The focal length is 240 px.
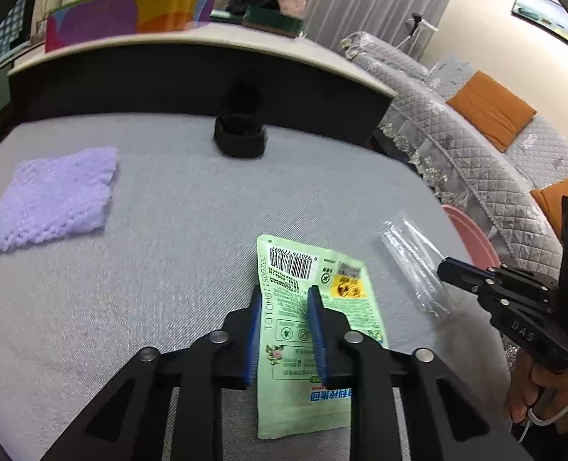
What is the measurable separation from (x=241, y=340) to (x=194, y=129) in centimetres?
22.6

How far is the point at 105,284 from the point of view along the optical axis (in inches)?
4.36

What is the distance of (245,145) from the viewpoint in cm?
20.9

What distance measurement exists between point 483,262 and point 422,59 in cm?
225.4

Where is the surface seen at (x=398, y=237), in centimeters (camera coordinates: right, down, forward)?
(11.3, 0.7, 21.6)

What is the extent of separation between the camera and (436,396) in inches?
1.75

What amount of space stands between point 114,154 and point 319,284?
199 mm

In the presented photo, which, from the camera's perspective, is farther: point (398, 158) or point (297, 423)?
point (398, 158)

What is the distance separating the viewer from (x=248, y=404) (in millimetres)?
98

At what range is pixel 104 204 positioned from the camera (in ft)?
0.46

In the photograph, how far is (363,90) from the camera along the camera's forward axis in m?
0.25

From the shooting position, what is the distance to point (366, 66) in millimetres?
1102

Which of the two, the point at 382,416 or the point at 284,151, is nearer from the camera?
the point at 382,416

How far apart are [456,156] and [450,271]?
0.70 m

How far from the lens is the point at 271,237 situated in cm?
14.0

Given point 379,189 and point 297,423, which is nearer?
point 297,423

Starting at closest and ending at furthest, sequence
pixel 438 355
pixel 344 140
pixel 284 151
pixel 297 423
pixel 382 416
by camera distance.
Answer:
1. pixel 382 416
2. pixel 297 423
3. pixel 438 355
4. pixel 284 151
5. pixel 344 140

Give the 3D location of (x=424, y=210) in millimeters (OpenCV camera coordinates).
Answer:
(186, -26, 273)

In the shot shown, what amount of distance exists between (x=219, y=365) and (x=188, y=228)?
10.9 centimetres

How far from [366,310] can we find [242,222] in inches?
4.14

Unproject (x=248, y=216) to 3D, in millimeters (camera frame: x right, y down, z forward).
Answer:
(-26, -11, 177)

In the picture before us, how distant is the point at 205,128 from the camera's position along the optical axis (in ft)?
0.77

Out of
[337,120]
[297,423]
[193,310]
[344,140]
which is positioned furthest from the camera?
[344,140]
